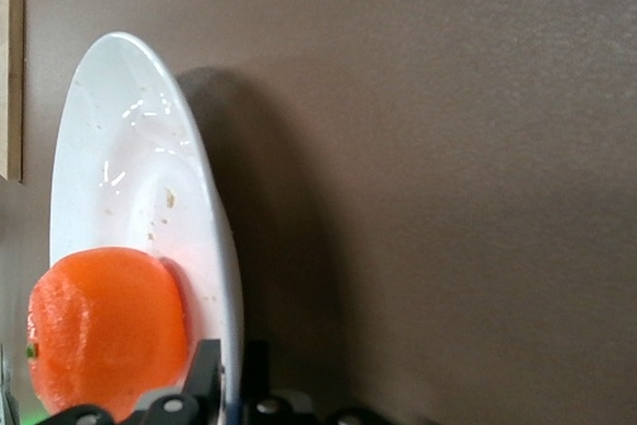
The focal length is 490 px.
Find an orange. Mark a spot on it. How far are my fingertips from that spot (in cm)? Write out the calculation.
Where the fingertips would meet: pixel (233, 371), depth ≈ 16.4 cm
Orange: pixel (106, 335), depth ≈ 18.0 cm
Forward = object depth − fingertip depth = 18.0 − 16.4 = 1.6 cm
Right of the fingertips ≈ -4.8 cm
Down from the fingertips ≈ -0.7 cm
Straight-line distance = √(forward² + right² + down²) = √(1.6² + (-4.8)² + (-0.7)²) = 5.1 cm
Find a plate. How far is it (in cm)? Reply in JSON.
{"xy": [132, 177], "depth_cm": 25.5}
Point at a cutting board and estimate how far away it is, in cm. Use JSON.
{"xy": [0, 139], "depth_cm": 64.0}
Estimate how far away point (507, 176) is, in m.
0.105
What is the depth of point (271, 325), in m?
0.174
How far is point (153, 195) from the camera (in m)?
0.240
